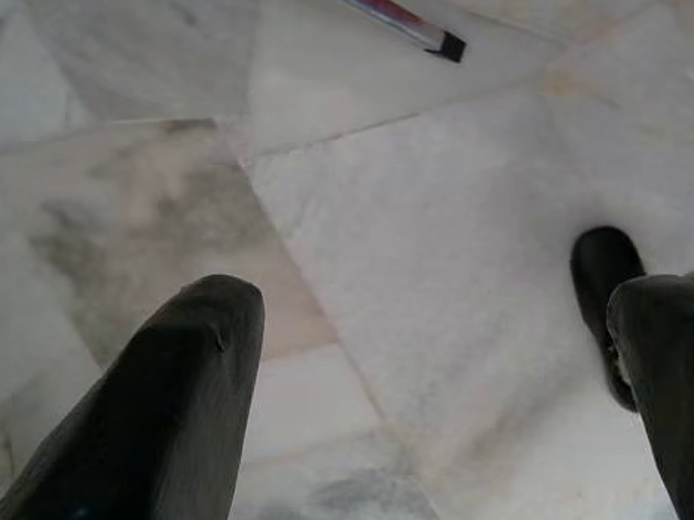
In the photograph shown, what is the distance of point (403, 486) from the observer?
691 millimetres

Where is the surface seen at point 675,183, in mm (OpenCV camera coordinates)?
(324, -76, 574)

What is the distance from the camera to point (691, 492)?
0.074 meters

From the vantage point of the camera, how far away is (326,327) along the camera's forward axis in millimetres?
691

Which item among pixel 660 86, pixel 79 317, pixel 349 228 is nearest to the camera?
pixel 660 86

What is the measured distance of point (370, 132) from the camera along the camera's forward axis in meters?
0.646

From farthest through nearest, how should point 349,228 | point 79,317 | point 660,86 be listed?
point 79,317, point 349,228, point 660,86

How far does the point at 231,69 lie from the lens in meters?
0.679

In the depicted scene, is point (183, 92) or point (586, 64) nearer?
point (586, 64)

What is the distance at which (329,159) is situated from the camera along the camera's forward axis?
66.3 centimetres

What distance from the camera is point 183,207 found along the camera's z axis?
0.721 metres

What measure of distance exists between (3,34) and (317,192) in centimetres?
43.8

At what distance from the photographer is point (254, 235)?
2.295ft

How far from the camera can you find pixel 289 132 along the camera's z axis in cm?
67.1

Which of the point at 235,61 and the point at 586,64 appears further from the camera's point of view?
the point at 235,61

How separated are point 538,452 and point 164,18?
0.631 m

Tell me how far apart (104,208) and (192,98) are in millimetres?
177

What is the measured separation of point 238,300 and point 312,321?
608 mm

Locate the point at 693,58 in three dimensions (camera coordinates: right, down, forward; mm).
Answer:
(331, -193, 555)

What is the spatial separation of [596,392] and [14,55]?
779 mm

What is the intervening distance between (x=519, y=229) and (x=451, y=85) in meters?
0.164

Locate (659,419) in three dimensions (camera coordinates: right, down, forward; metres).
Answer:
(0.044, 0.023, 0.083)

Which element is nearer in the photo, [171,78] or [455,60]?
[455,60]
